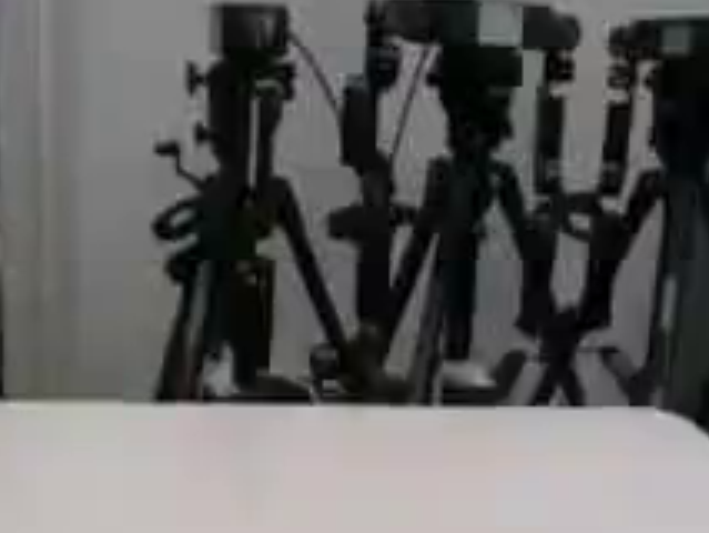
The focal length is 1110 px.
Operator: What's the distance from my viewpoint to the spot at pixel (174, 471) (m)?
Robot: 0.601
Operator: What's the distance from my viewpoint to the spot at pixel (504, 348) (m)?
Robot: 1.428
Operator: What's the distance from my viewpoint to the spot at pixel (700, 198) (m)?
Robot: 1.339
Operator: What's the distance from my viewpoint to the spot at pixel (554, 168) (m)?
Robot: 1.410
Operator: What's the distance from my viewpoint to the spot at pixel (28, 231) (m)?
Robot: 1.404
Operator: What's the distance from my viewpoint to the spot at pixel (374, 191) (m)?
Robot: 1.224
